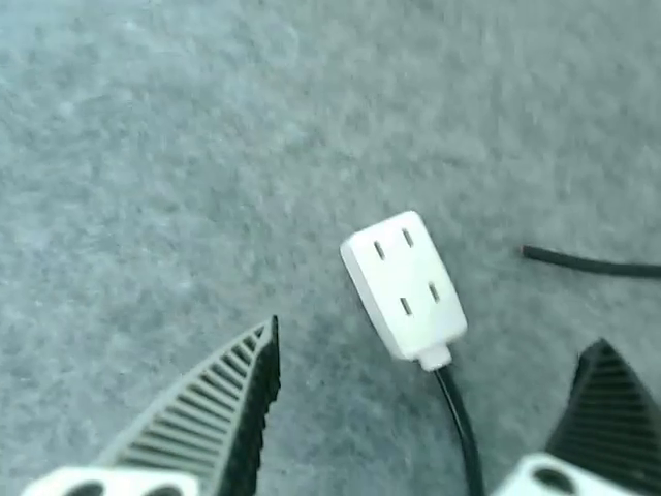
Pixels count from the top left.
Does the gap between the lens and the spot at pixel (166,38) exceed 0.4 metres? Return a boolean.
False
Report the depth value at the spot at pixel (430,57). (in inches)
That's 6.6 inches.
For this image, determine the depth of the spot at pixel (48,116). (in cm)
Maybe 14.4 centimetres.
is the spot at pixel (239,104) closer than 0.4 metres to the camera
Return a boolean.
True
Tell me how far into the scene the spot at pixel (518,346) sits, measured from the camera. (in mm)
160 millimetres or so.
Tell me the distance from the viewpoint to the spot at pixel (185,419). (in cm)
About 8.7 centimetres from the camera.
